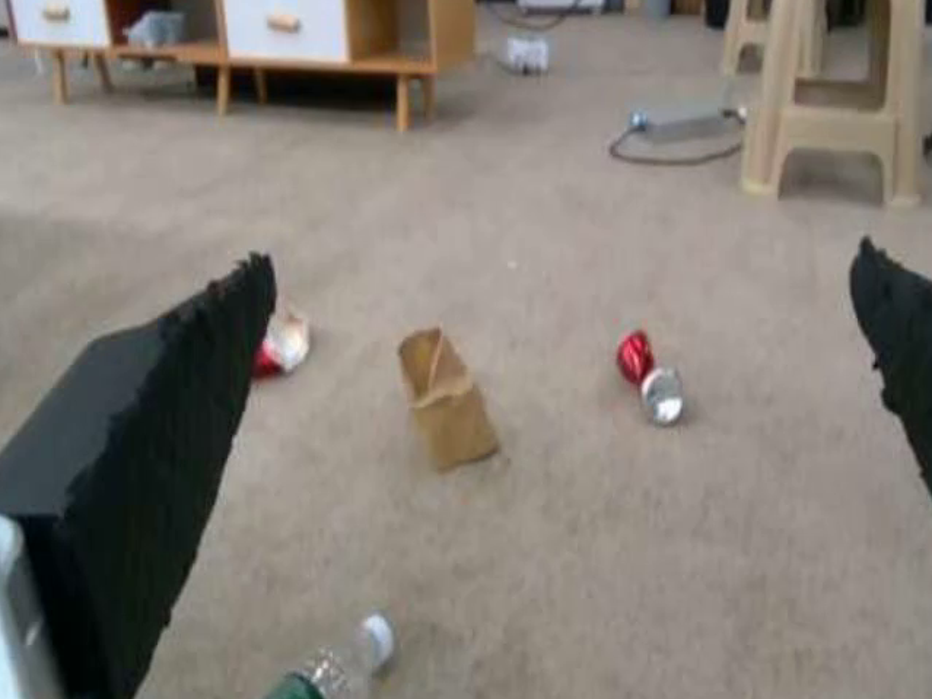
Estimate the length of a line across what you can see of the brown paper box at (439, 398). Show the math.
True size ≈ 7.7 cm
Edge pixels: (412, 410), (474, 385)
Size in pixels = sqrt((474 - 412)^2 + (410 - 385)^2) = 67 px
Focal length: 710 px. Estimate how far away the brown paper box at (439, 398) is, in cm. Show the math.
Distance = focal length * true size / size in pixels = 710 * 7.7 / 67 = 81.6 cm
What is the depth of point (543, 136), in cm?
213.2
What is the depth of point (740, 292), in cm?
123.8
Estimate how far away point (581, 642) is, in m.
0.657
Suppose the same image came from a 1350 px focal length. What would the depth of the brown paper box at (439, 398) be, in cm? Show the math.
Distance = focal length * true size / size in pixels = 1350 * 7.7 / 67 = 155.1 cm
